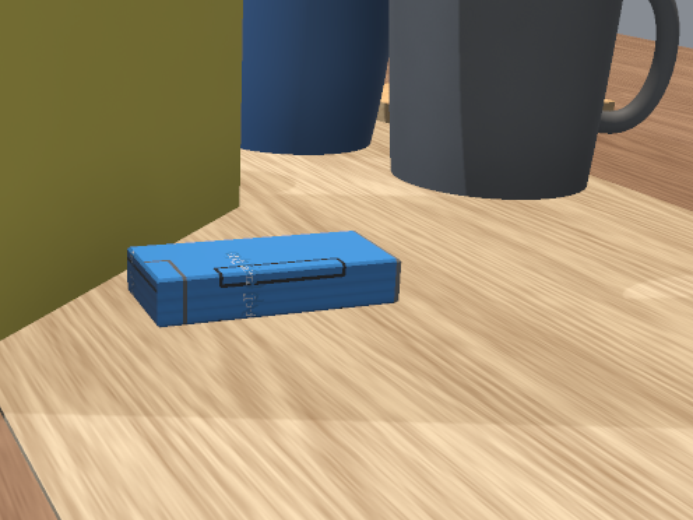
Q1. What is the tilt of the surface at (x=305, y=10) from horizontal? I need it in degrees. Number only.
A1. 87

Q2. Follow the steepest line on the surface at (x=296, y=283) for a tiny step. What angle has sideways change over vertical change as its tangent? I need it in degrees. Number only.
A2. 0

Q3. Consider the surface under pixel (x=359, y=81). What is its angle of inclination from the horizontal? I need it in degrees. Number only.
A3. 83

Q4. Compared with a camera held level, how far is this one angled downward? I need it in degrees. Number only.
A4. 17

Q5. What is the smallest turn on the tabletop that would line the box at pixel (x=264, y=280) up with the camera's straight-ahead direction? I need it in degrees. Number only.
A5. 65

